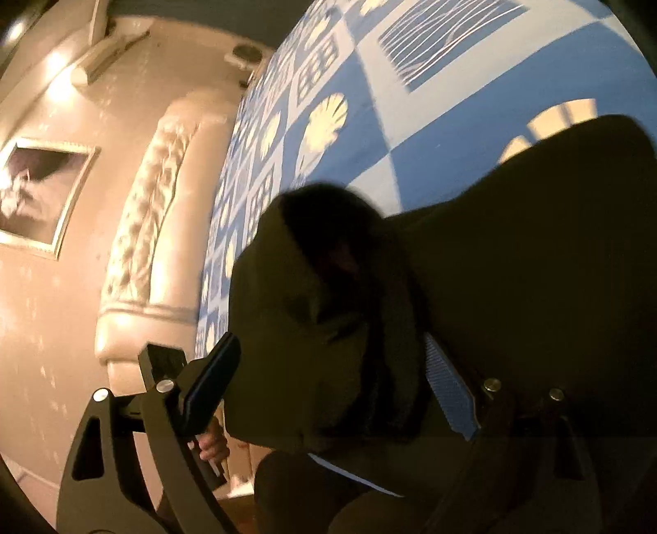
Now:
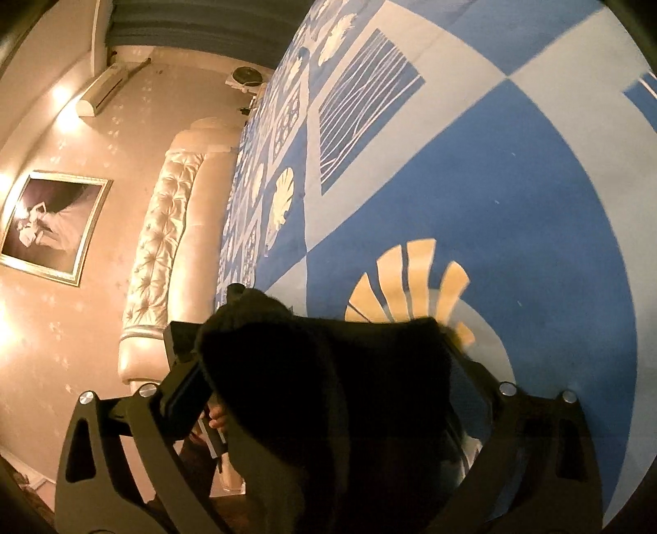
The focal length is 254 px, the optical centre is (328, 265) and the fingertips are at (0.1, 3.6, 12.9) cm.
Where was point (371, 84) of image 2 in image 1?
[458, 10]
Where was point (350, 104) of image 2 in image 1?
[432, 24]
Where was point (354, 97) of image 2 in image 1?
[436, 20]
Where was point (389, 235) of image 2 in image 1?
[536, 103]
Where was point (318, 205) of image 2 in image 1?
[403, 103]
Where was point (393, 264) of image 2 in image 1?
[554, 121]
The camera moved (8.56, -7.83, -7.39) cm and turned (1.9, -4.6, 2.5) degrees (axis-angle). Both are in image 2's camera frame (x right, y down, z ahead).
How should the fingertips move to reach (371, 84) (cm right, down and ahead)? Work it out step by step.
Match in image 1: (458, 10)
Lens distortion: too large to triangulate
Depth by eye ~ 19.2 cm
Right of the camera ~ 4.0 cm
Down from the camera ~ -17.1 cm
Offset = (right, down, depth) - fingertips = (4.0, -17.1, 19.2) - (0.1, 3.6, 12.9) = (3.9, -20.7, 6.3) cm
If I closed now, would that point be between the fingertips? no
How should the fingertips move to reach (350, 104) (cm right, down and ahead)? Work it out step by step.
Match in image 1: (432, 24)
Lens distortion: too large to triangulate
Depth by eye ~ 22.4 cm
Right of the camera ~ 2.2 cm
Down from the camera ~ -16.7 cm
Offset = (right, down, depth) - fingertips = (2.2, -16.7, 22.4) - (0.1, 3.6, 12.9) = (2.1, -20.3, 9.5) cm
If I closed now, would that point be between the fingertips? no
